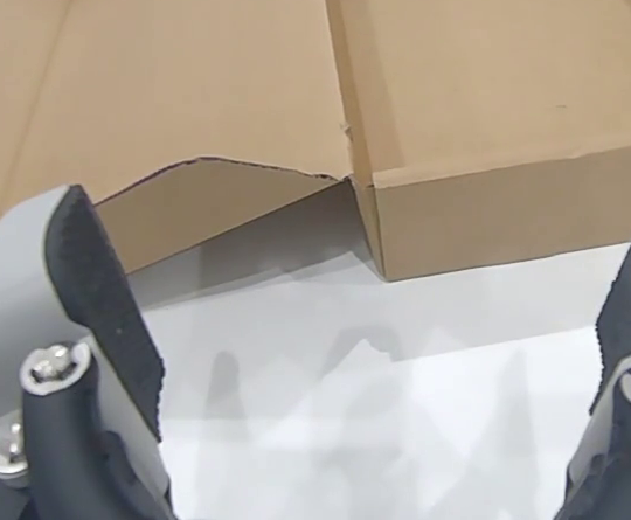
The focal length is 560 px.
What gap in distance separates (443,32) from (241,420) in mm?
256

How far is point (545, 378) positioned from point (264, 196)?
12.6cm

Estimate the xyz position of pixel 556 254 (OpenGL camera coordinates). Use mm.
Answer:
(103, 2, -235)

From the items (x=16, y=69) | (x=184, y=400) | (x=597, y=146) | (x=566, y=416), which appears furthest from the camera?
(x=16, y=69)

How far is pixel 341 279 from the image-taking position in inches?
9.80

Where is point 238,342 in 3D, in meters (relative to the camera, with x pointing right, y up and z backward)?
(-0.032, -0.035, -0.241)

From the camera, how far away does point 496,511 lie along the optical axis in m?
0.194

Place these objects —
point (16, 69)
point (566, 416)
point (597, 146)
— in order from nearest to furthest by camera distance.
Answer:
1. point (597, 146)
2. point (566, 416)
3. point (16, 69)

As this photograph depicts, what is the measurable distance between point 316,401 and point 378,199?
8.4cm

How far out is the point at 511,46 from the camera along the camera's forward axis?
319 mm

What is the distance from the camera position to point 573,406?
207mm

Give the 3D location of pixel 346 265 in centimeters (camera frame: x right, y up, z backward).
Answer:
(1.4, -0.2, -25.2)

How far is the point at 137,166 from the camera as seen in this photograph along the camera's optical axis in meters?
0.263

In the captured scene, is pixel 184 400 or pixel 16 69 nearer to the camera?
pixel 184 400

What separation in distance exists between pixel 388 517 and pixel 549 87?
0.767ft

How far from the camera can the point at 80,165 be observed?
29.1cm

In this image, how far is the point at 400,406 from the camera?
21.7 centimetres

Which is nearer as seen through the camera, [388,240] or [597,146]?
[597,146]

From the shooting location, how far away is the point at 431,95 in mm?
311

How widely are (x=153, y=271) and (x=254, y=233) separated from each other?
0.050 metres

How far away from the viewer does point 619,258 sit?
9.17 inches

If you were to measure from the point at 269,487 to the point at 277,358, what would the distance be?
4.9cm
